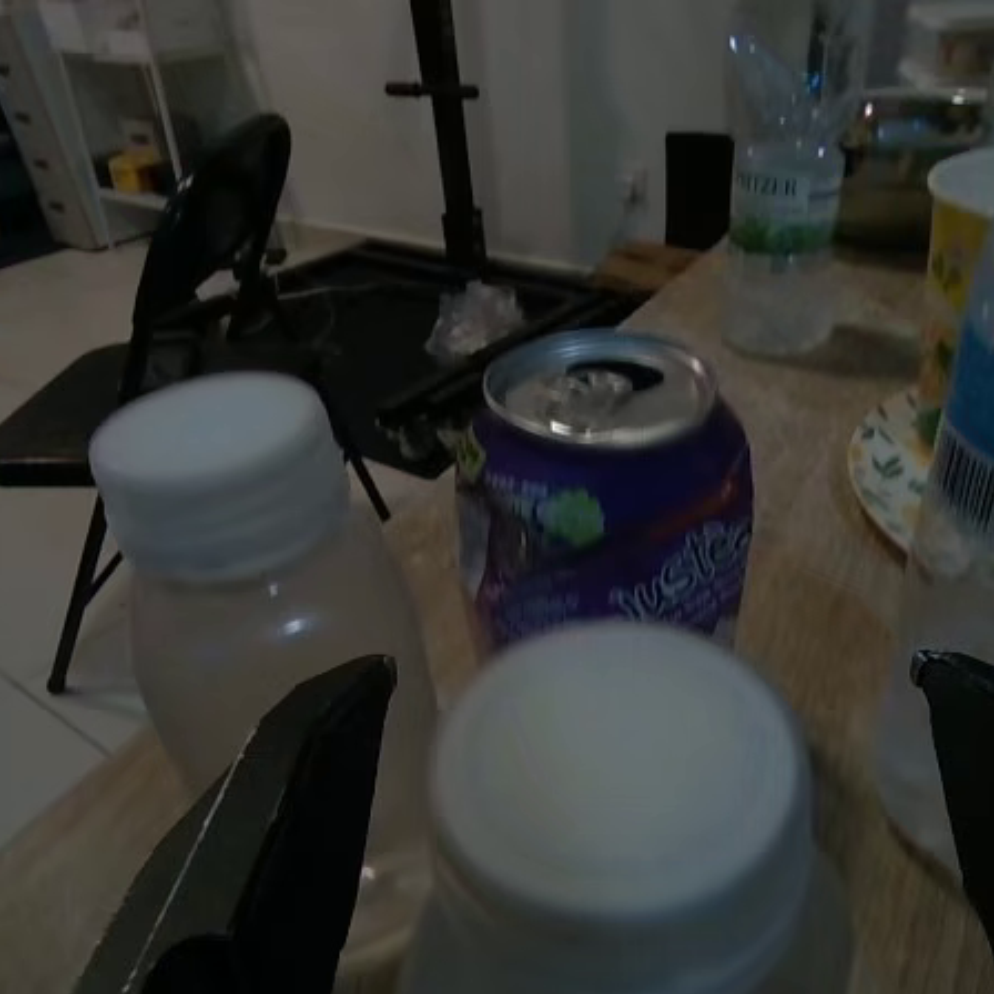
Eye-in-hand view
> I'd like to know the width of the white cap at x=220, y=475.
Approximately 4 cm.
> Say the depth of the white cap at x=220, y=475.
Approximately 13 cm.
